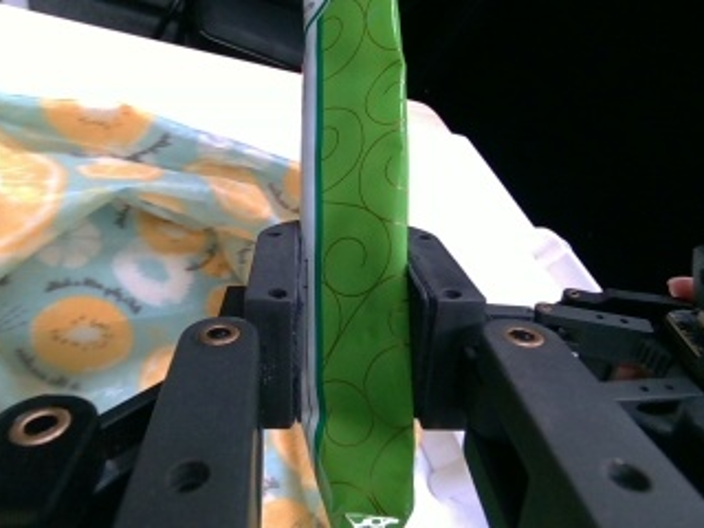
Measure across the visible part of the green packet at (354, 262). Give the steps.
Real size ≈ 1.9 cm
Edge pixels: (309, 263), (406, 262)
Size in the image = sqrt((406 - 309)^2 + (263 - 262)^2) = 97 px
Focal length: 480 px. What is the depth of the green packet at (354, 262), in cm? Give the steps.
Depth = focal length * real size / size in the image = 480 * 1.9 / 97 = 9.4 cm
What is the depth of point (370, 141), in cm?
9.4
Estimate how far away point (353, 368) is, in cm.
9.2
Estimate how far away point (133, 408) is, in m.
0.070
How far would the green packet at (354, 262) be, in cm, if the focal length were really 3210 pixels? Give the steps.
Depth = focal length * real size / size in the image = 3210 * 1.9 / 97 = 62.9 cm
